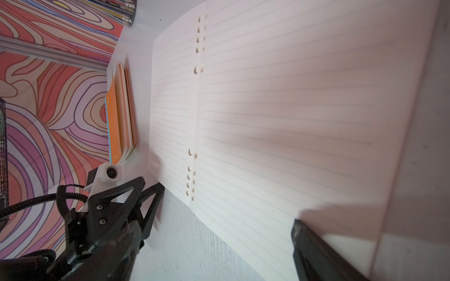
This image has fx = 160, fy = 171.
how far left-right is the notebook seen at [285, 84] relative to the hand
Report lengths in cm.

right 4.1

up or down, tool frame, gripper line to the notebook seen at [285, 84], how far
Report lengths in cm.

up 7.3

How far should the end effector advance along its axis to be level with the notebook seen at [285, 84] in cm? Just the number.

4.2

